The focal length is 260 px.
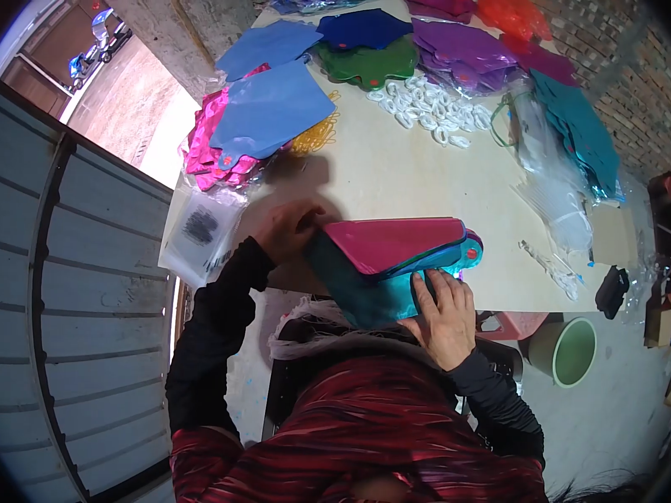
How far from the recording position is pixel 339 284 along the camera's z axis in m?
0.372

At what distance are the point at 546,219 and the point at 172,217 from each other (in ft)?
2.283

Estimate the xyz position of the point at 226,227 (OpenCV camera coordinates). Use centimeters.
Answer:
(-18.6, -4.0, 41.0)

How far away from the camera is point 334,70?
16.19 inches

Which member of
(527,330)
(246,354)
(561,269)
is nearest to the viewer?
(561,269)

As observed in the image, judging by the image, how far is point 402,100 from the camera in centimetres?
40.1

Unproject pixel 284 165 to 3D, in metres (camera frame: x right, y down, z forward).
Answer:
(-0.087, -0.147, 0.418)

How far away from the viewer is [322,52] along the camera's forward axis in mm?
437

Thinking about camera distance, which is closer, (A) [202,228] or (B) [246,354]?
(A) [202,228]

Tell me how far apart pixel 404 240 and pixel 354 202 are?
0.099m

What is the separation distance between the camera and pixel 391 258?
338mm

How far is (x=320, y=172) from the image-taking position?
0.408 meters

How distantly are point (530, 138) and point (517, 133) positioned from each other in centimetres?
4.2

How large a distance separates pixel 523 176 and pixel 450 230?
0.198 metres

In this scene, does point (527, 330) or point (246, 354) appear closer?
point (527, 330)

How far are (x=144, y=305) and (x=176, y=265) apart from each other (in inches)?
38.83

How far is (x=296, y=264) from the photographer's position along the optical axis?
1.291 ft

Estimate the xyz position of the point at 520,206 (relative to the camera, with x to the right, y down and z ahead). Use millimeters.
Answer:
(309, -74, 344)

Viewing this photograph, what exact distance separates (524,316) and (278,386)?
0.706 m

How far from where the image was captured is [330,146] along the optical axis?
415 mm

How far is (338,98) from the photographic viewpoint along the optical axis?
16.98 inches

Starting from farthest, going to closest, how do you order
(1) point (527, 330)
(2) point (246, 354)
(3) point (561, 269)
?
(2) point (246, 354)
(1) point (527, 330)
(3) point (561, 269)
